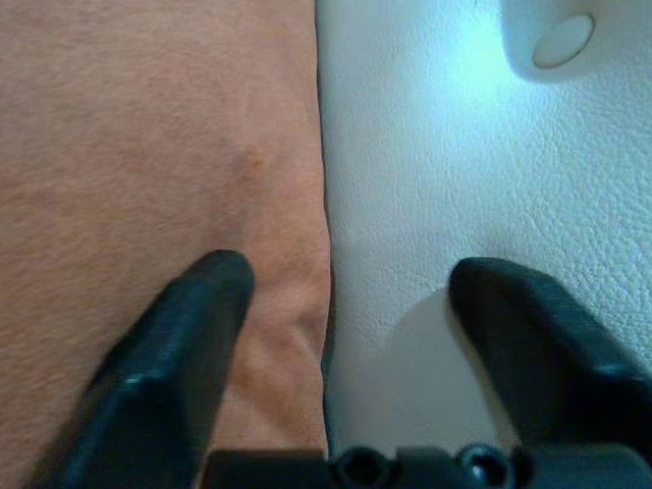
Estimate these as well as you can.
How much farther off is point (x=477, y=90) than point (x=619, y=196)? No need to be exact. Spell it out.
two inches
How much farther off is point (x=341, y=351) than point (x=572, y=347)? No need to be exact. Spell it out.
three inches
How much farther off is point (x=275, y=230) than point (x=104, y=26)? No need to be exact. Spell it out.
two inches
